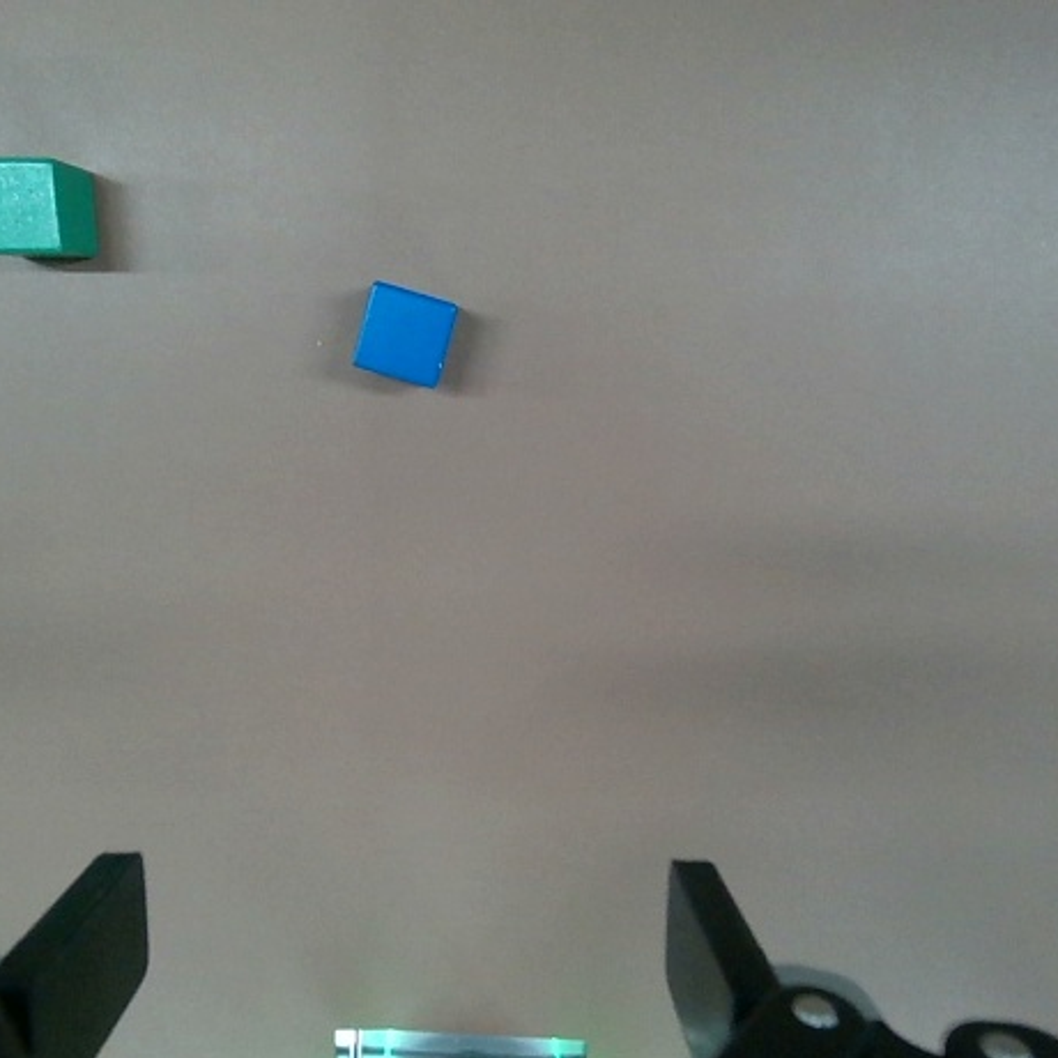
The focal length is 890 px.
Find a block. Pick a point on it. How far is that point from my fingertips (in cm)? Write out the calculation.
Where the fingertips would meet: pixel (416, 880), depth ≈ 16.4 cm
Block: pixel (33, 205), depth ≈ 48.5 cm
Forward = object depth − fingertip depth = 48.5 − 16.4 = 32.1 cm
Right of the fingertips ≈ -23.2 cm
Down from the fingertips ≈ -25.2 cm
Straight-line distance = √(forward² + right² + down²) = √(32.1² + (-23.2)² + (-25.2)²) = 46.9 cm
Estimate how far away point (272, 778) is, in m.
0.629
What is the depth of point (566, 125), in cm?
51.8
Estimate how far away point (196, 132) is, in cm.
52.0
